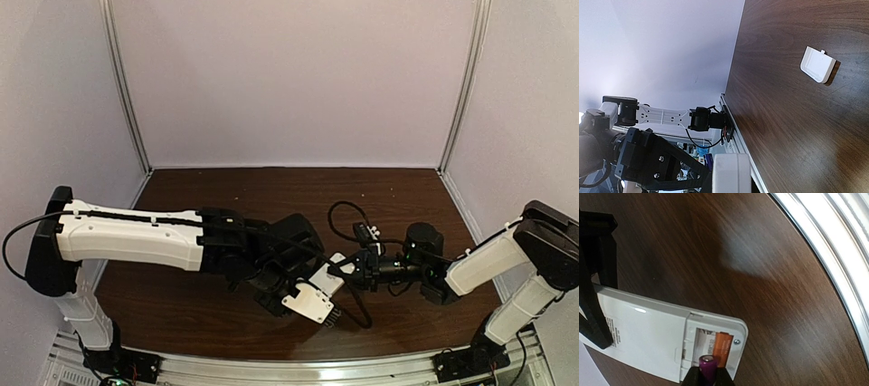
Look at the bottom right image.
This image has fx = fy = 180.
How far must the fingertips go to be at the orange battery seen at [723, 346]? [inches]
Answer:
0.7 inches from the fingertips.
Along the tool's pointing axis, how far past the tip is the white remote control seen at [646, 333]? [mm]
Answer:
About 17 millimetres.
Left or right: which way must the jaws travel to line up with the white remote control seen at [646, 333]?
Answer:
left
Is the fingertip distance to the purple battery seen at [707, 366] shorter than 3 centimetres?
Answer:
yes
